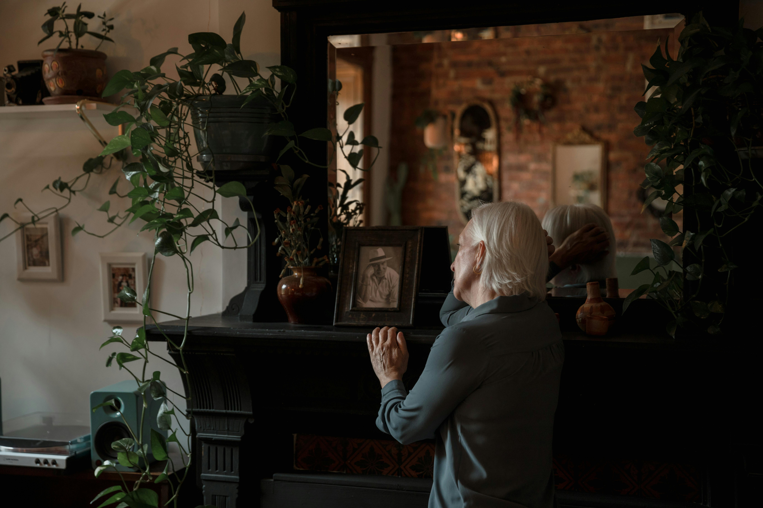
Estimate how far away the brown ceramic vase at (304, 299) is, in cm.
207.4
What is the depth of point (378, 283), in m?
2.031
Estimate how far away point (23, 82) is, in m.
2.555
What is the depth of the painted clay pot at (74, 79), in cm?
245.7
